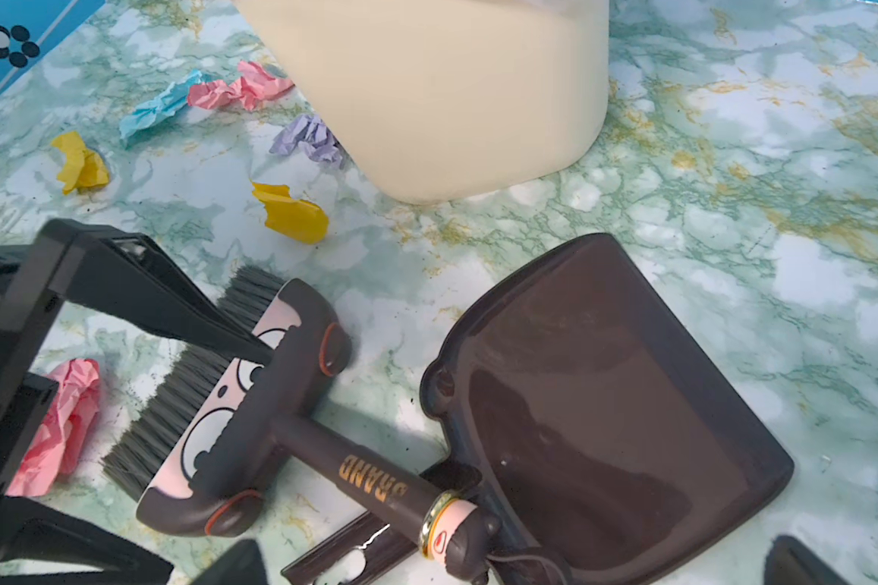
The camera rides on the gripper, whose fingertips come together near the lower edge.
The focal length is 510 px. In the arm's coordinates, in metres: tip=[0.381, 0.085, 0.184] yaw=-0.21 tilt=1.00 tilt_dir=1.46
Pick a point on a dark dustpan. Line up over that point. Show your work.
Dark dustpan: pixel (603, 414)
Spot straight below the gripper: (563, 576)
Error right in the image ≈ 0.025 m
Error up in the image ≈ 0.072 m
Image right, in the arm's axes = (cos(yaw), sin(yaw)) = (cos(-0.21), sin(-0.21)) = (0.978, -0.208)
Image up, in the arm's axes = (-sin(yaw), cos(yaw)) = (0.208, 0.978)
Move = error right × image right + error up × image up = 0.025 × (0.978, -0.208) + 0.072 × (0.208, 0.978) = (0.039, 0.065) m
Target = tip + move = (0.381, 0.085) + (0.039, 0.065) = (0.420, 0.150) m
Distance to move = √(0.039² + 0.065²) = 0.076 m
Lined up before the move (within 0.02 m)? 0.076 ≥ 0.02, so no
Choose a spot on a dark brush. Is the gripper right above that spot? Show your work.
Dark brush: pixel (249, 414)
Spot straight below the gripper: (563, 576)
Error right in the image ≈ -0.178 m
Error up in the image ≈ 0.079 m
Image right, in the arm's axes = (cos(yaw), sin(yaw)) = (cos(-0.21), sin(-0.21)) = (0.978, -0.208)
Image up, in the arm's axes = (-sin(yaw), cos(yaw)) = (0.208, 0.978)
Move = error right × image right + error up × image up = -0.178 × (0.978, -0.208) + 0.079 × (0.208, 0.978) = (-0.158, 0.114) m
Target = tip + move = (0.381, 0.085) + (-0.158, 0.114) = (0.223, 0.199) m
Distance to move = √((-0.158)² + 0.114²) = 0.195 m
Lined up (within 0.02 m)? 0.195 ≥ 0.02, so no
